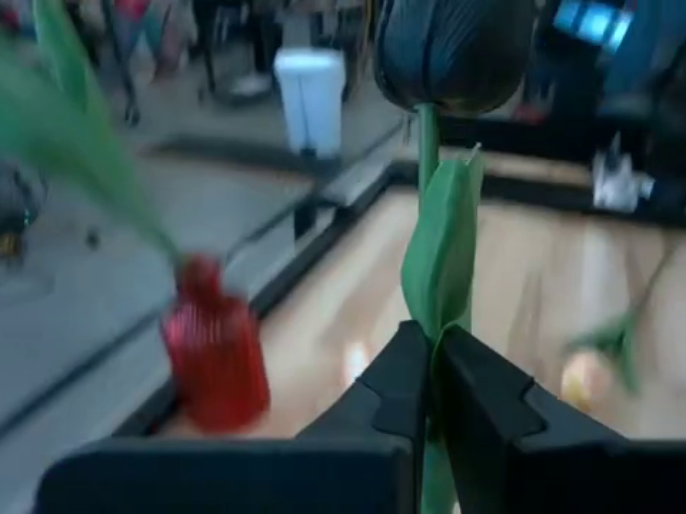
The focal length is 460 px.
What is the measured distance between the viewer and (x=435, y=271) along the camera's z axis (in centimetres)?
9.6

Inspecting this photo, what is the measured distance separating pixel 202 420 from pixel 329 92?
276.3 centimetres

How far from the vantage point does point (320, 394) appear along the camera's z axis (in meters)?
0.354

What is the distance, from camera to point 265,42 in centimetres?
412.5

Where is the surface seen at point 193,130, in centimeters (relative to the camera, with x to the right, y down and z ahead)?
(-111.5, -95.4, 361.9)

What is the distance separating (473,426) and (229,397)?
0.271 m

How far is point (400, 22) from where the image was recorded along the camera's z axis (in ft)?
0.321

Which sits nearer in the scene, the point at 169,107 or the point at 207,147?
the point at 207,147

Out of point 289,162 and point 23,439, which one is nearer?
point 23,439

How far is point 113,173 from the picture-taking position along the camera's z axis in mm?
249

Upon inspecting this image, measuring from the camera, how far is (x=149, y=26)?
4433 mm

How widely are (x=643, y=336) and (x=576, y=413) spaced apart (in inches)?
15.73

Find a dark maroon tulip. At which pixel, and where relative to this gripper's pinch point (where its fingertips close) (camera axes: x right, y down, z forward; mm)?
(450, 52), offset (1, -62, -14)

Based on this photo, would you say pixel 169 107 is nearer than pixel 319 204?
No

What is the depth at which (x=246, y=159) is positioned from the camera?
3078 millimetres

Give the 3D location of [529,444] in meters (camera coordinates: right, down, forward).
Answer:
(0.023, 0.023, 0.054)

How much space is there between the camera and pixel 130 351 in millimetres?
1604

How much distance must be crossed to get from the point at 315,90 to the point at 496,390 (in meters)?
2.985
